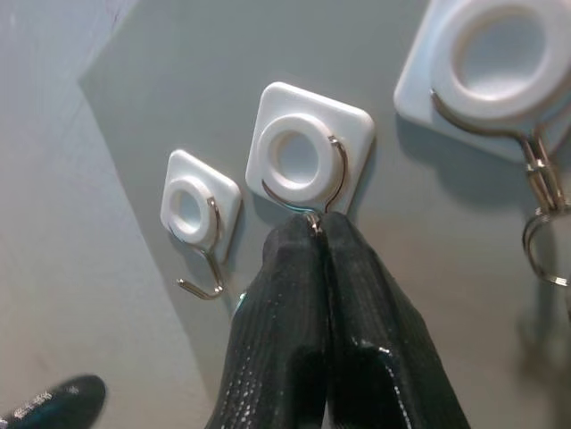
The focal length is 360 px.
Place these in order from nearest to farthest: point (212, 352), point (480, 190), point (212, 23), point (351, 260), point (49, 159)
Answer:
1. point (351, 260)
2. point (480, 190)
3. point (212, 23)
4. point (212, 352)
5. point (49, 159)

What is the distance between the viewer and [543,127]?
0.273 ft

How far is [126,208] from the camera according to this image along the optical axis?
19.5cm

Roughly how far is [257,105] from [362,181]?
48 mm

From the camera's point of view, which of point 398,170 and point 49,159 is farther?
point 49,159

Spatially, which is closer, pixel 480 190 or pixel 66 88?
pixel 480 190

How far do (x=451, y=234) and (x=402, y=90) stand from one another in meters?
0.043

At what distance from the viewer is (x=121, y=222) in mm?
200

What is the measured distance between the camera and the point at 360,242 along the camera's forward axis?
81 mm

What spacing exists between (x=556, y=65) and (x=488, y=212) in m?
0.038

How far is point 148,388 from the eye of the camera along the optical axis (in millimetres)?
219

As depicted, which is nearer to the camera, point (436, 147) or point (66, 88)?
point (436, 147)

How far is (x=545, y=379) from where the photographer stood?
10.1 cm

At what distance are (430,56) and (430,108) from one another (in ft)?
0.043

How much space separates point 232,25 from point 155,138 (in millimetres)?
66

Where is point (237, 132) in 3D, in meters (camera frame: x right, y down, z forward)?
(-0.019, -0.030, 0.139)

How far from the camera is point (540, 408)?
10.3 centimetres

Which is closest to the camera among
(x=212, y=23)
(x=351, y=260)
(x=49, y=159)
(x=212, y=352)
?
(x=351, y=260)

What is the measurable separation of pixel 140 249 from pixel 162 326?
44 mm

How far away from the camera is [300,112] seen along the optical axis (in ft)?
0.393

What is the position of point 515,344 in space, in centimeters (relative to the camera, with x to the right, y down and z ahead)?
(6.5, 3.8, 10.2)

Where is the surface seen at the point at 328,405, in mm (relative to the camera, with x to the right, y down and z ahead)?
(8, 37, 67)

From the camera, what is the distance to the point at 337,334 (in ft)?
0.205
